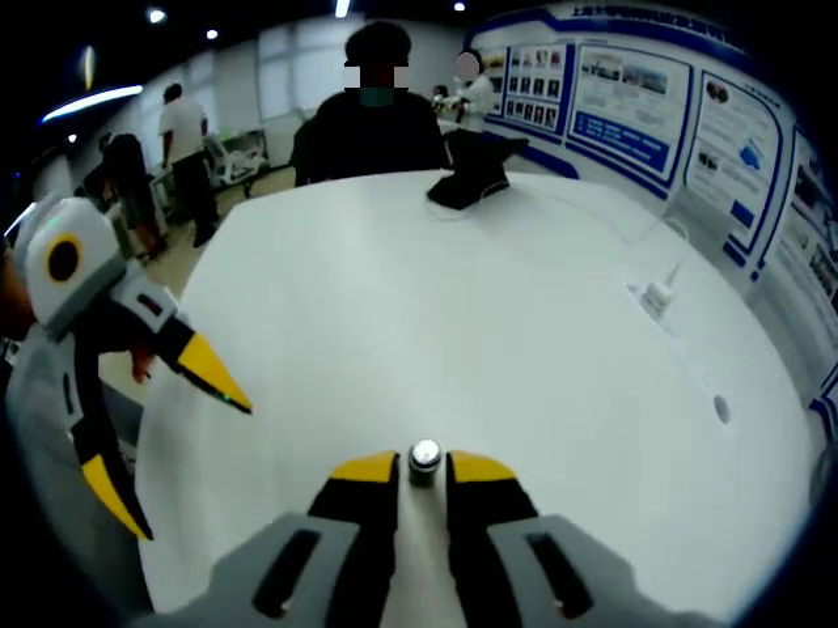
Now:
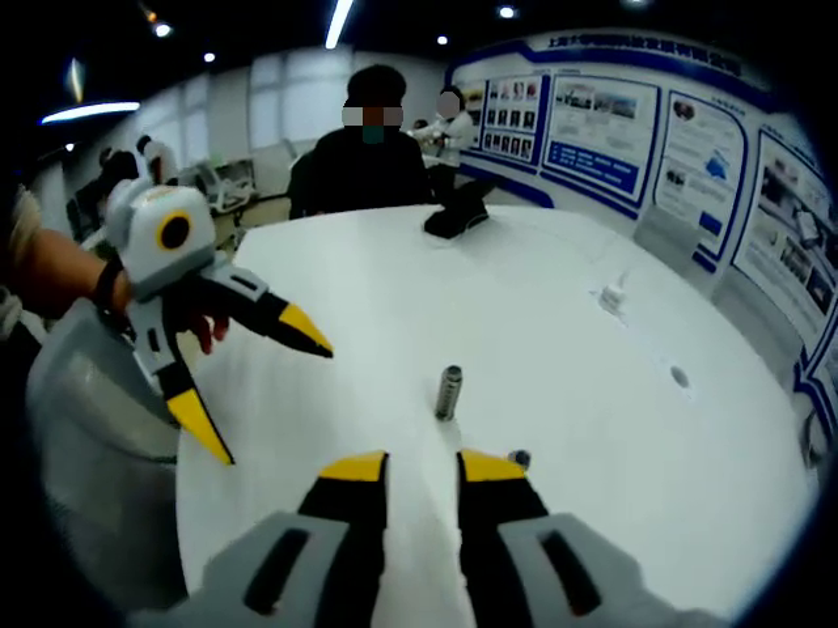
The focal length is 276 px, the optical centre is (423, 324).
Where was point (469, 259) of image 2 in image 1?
[484, 234]
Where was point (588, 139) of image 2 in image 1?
[616, 111]
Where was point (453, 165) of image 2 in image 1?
[474, 131]
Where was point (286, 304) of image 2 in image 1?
[191, 334]
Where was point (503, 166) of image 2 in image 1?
[526, 135]
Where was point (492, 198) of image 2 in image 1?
[513, 164]
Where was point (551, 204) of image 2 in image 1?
[577, 176]
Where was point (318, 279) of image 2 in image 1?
[295, 263]
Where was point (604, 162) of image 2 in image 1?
[632, 137]
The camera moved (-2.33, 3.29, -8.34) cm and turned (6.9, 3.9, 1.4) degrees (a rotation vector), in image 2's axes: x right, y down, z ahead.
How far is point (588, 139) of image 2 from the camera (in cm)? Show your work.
Match in image 1: (616, 111)
Lens distortion: too large to triangulate
Depth by eye ≈ 165.0 cm
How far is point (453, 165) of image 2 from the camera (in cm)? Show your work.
Match in image 1: (474, 131)
Lens distortion: too large to triangulate
Depth by eye ≈ 217.6 cm
